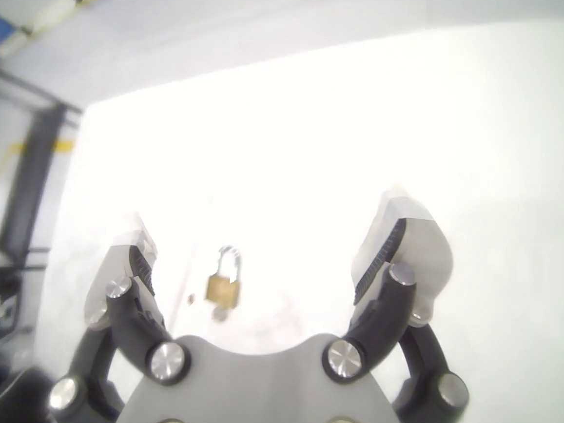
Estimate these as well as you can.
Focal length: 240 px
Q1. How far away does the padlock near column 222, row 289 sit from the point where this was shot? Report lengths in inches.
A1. 12.1 inches

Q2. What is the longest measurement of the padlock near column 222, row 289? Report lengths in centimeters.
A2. 8.0 centimeters

